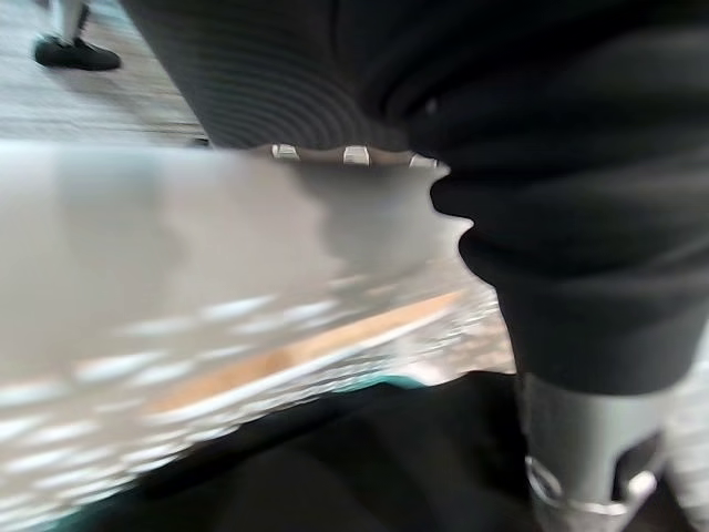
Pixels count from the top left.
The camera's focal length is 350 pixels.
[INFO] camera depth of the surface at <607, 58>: 39 millimetres.
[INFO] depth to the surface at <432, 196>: 77 millimetres.
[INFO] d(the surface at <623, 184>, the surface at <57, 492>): 155 millimetres.
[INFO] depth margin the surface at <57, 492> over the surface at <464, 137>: 46 millimetres.
